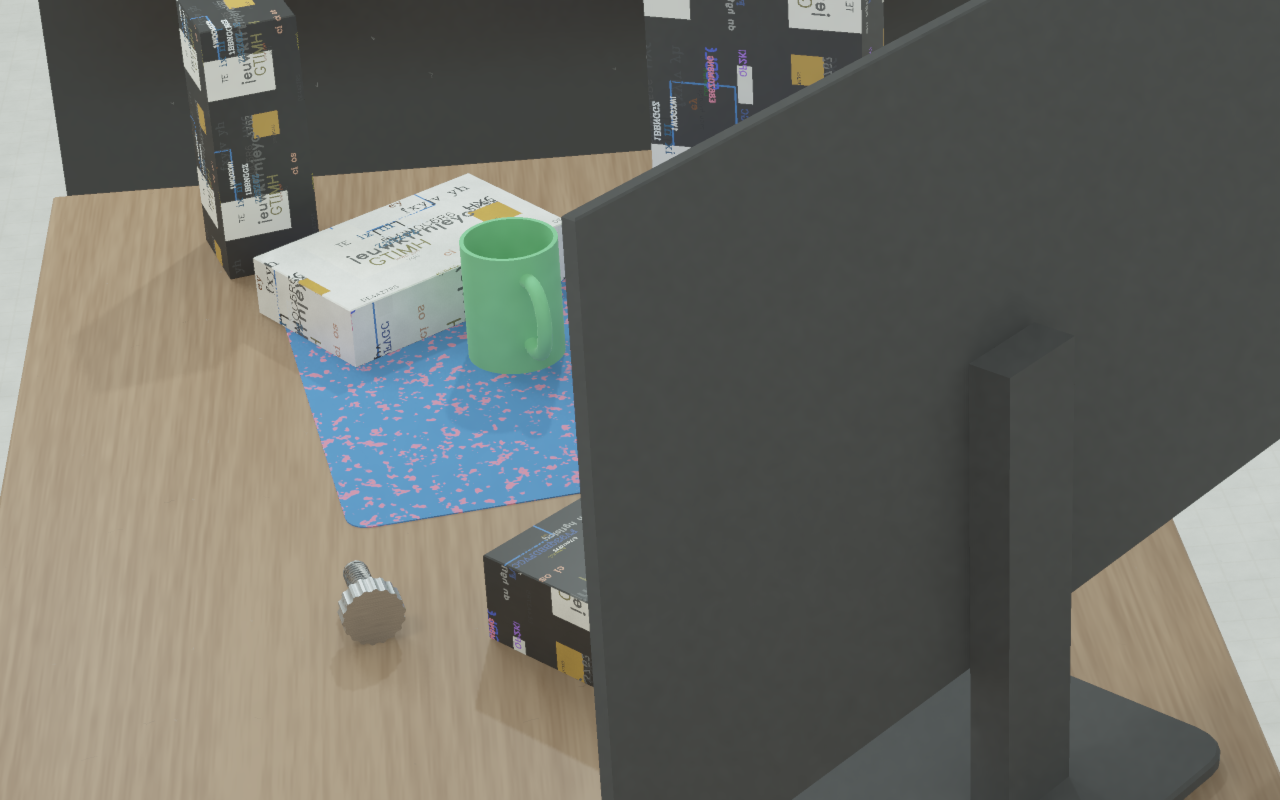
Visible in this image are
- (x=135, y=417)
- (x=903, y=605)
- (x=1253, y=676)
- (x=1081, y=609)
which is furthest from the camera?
(x=1253, y=676)

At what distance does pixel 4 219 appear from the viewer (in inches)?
173.20

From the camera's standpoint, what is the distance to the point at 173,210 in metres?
2.52

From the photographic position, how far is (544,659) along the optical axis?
6.401ft

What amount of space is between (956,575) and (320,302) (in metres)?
0.71

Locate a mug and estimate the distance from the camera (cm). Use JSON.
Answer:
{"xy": [512, 295], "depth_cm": 223.5}

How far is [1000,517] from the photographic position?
1691 mm

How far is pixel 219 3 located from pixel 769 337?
0.94 metres

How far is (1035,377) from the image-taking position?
5.465 ft

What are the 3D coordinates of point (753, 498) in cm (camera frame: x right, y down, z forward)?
(5.3, 4.6, 155.8)

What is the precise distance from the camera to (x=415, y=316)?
7.554 feet

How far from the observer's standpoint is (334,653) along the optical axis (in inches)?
77.77

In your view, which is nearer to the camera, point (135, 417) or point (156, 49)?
point (135, 417)

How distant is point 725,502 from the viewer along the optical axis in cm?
154.2

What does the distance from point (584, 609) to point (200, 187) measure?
0.67 metres

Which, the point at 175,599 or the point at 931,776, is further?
the point at 175,599

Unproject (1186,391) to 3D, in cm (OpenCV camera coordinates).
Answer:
(30.0, -0.5, 184.3)

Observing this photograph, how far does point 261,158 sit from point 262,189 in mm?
24
